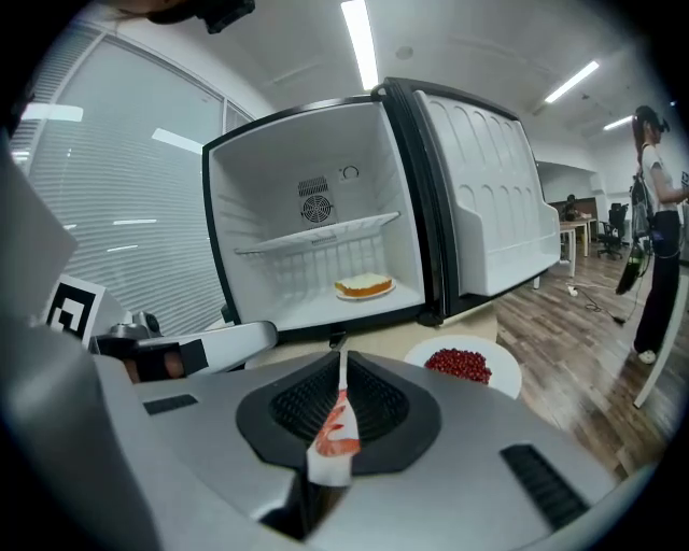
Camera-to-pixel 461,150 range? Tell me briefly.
From where the picture was taken, pixel 461,150 is about 0.213m away.
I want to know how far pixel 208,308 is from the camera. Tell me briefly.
Pixel 208,308 has a depth from the camera of 0.716m.
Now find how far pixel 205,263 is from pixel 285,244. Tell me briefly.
Taking depth into account, pixel 285,244 and pixel 205,263 are 0.701m apart.
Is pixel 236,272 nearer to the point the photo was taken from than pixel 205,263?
Yes.
